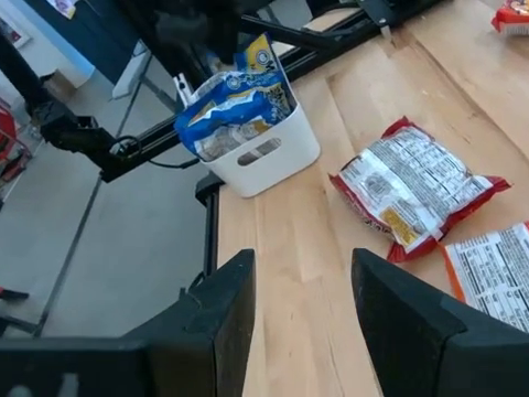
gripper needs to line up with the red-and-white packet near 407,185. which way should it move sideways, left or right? right
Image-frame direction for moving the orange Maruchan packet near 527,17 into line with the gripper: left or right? left
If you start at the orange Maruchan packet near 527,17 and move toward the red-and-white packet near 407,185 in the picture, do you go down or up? down
